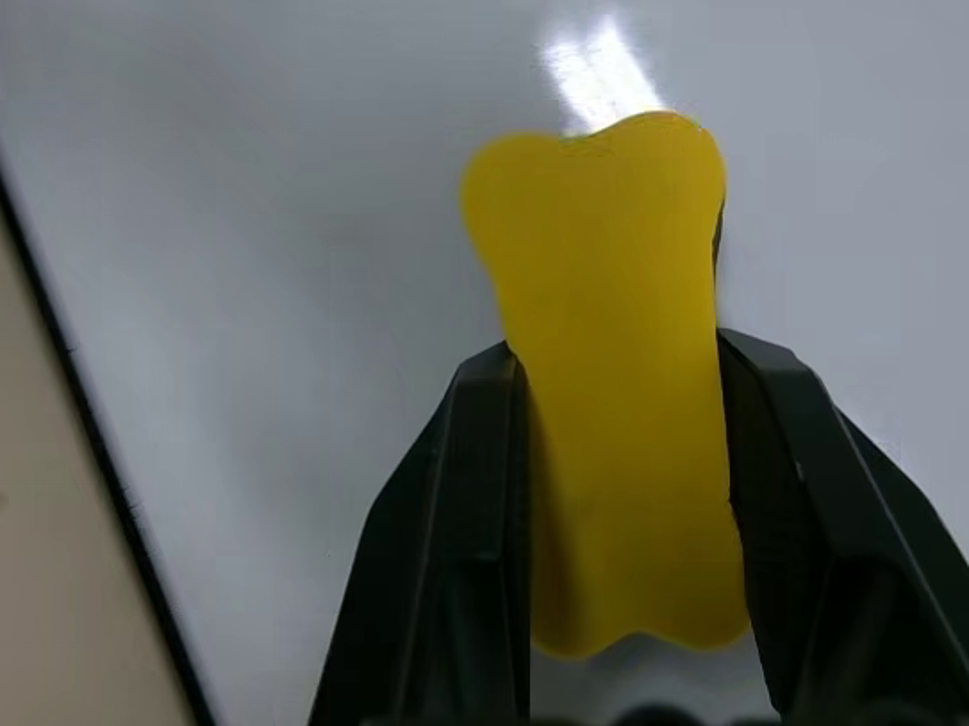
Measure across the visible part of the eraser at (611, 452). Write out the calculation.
True size: about 6.2 cm
Edges: (589, 135), (624, 635)
Size in pixels = sqrt((624 - 589)^2 + (635 - 135)^2) = 501 px
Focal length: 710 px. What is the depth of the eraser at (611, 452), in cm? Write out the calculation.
Depth = focal length * true size / size in pixels = 710 * 6.2 / 501 = 8.8 cm
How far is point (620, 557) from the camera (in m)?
0.084
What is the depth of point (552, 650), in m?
0.086
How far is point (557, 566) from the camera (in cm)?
8.5
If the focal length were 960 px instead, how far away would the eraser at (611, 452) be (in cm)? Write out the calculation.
Depth = focal length * true size / size in pixels = 960 * 6.2 / 501 = 11.9 cm
